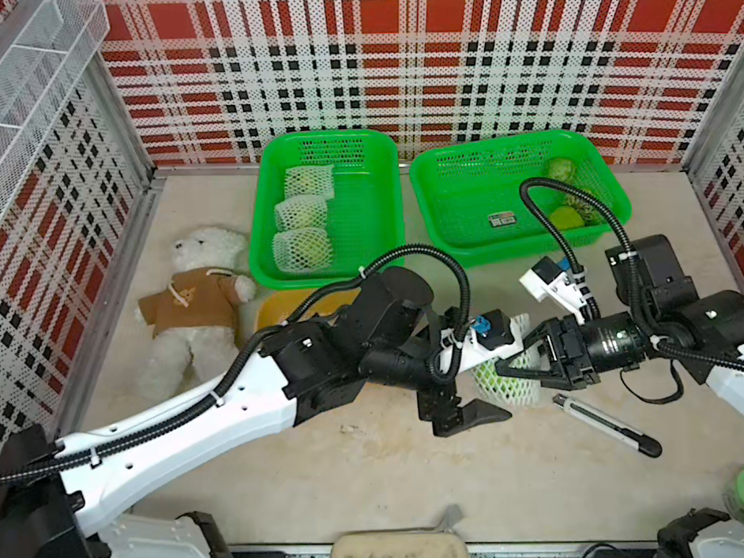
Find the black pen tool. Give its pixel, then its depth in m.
(643, 442), 0.859 m
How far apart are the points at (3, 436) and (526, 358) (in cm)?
75.1
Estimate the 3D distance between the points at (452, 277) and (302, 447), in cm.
46.1
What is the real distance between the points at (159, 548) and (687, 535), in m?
0.564
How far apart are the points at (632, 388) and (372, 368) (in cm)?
27.9
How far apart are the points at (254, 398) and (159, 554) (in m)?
0.213
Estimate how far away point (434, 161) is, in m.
1.142
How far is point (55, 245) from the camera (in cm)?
96.3
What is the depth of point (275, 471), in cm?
84.4
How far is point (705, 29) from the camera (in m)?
1.025
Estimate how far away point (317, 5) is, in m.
0.991
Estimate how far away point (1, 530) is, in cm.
43.9
